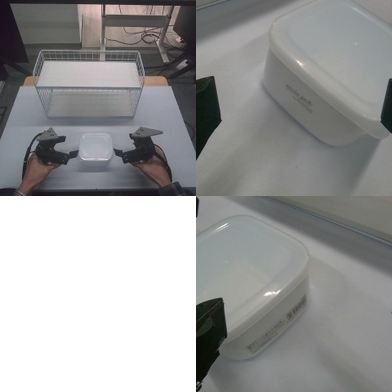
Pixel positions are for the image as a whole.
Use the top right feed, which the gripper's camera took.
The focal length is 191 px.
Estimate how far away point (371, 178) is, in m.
0.163
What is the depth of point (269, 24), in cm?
24.4
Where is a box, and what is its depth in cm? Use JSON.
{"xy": [339, 68], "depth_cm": 13.5}
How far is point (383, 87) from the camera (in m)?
0.138
